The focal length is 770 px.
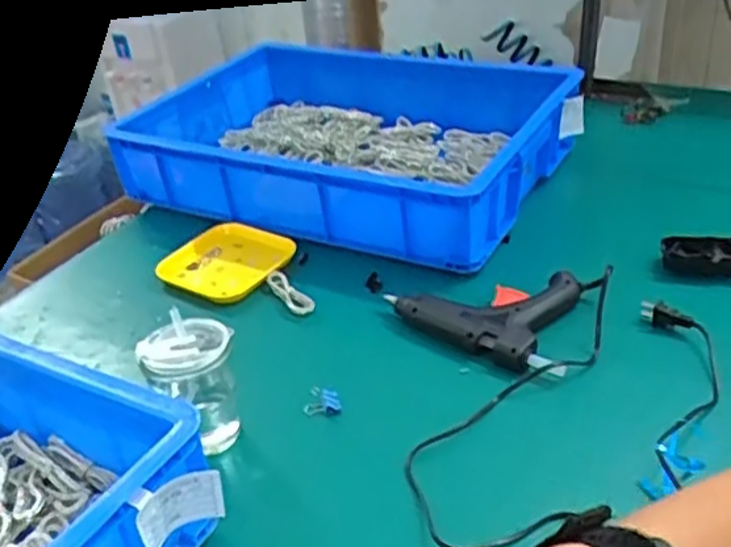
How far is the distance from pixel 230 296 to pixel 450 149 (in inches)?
13.38

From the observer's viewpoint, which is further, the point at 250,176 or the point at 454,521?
the point at 250,176

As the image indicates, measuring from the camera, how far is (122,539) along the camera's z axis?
0.539 metres

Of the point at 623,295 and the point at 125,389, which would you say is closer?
the point at 125,389

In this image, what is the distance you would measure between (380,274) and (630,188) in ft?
0.958

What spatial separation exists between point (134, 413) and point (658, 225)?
1.960 ft

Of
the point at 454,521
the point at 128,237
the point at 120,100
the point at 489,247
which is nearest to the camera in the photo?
the point at 454,521

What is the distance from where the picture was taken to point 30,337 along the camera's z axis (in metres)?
0.879

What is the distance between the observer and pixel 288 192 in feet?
3.005

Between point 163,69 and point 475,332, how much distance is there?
4.123ft

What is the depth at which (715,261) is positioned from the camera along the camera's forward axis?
741 mm

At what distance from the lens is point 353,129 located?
1.080 metres

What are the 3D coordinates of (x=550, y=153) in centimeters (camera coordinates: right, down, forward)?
(20.9, -13.6, 87.5)

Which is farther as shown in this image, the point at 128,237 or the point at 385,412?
the point at 128,237

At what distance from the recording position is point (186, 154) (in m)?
0.975

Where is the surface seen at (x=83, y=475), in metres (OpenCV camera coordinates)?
(-0.238, 0.170, 0.653)

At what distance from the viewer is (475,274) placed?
819 millimetres

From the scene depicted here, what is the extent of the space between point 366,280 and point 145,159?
38.0 cm

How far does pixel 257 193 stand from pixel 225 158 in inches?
2.25

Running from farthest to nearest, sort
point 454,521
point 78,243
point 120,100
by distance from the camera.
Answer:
point 120,100
point 78,243
point 454,521

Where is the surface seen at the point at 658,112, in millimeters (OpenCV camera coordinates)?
(326, -179, 862)

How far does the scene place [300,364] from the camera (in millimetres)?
753

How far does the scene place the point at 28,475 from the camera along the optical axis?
65.0 cm
